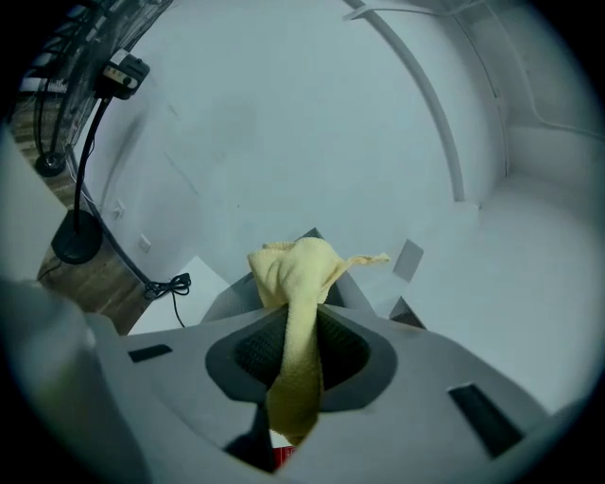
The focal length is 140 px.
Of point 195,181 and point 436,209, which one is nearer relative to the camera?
point 195,181

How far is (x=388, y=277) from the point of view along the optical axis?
2.759 feet

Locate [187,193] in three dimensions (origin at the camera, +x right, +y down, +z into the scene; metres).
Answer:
(-0.535, -0.201, 0.532)

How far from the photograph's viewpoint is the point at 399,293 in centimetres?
72.7

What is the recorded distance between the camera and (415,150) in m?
0.56

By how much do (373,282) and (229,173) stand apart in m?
1.02

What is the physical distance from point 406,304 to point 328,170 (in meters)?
0.93

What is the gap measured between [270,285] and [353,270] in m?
0.77

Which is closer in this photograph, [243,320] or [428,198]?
[243,320]

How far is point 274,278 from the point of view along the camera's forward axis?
11.8cm

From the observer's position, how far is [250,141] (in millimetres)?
490

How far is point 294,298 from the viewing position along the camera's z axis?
4.01 inches

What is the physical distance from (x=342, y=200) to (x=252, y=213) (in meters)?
0.41

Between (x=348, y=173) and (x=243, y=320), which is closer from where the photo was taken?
(x=243, y=320)

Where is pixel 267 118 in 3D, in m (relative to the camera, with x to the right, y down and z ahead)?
(-0.142, -0.468, 0.458)

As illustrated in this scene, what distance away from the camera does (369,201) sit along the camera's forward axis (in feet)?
2.13

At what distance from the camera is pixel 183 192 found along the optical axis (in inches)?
20.77

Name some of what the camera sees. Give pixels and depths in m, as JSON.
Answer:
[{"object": "yellow cloth", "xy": [295, 273], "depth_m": 0.111}]
